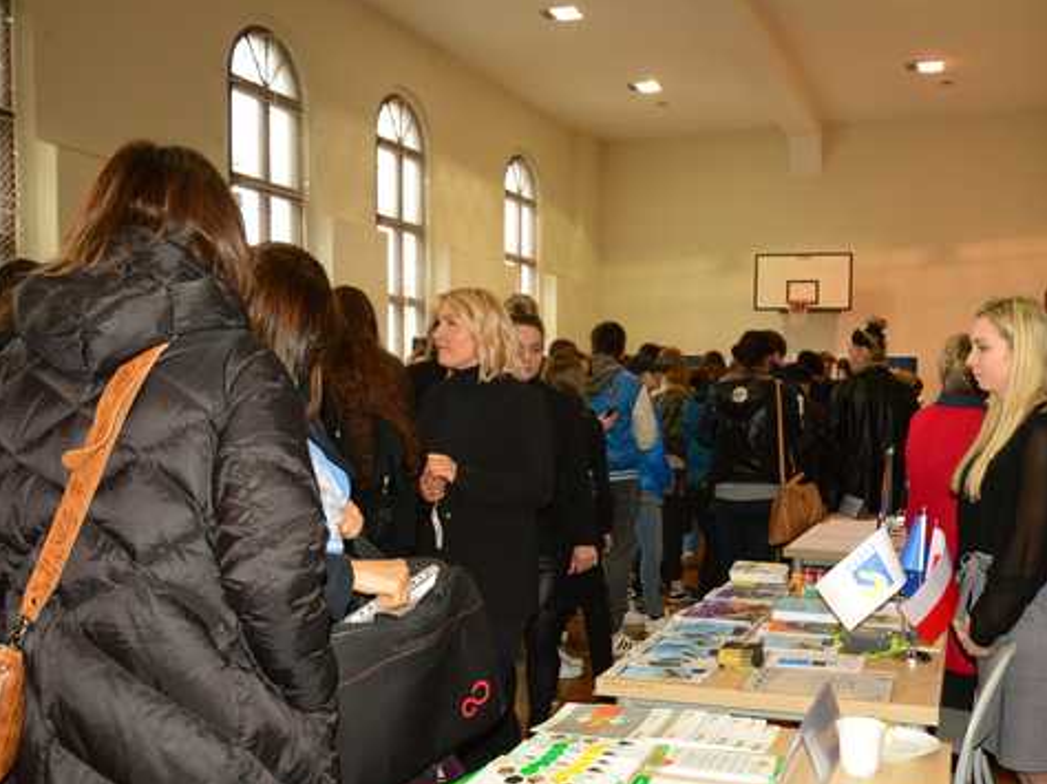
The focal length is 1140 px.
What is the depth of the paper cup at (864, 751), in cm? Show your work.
Edges: (861, 716), (861, 779)
Actual size ≈ 10.1 cm
Size in pixels = 779 − 716 = 63 px
Distance = focal length × actual size / size in pixels = 1140 × 10.1 / 63 = 182.8 cm
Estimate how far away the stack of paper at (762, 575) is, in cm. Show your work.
Edges: (729, 572), (789, 575)
Actual size ≈ 19.6 cm
Size in pixels = √((789 − 729)² + (575 − 572)²) = 60 px
Distance = focal length × actual size / size in pixels = 1140 × 19.6 / 60 = 372.4 cm
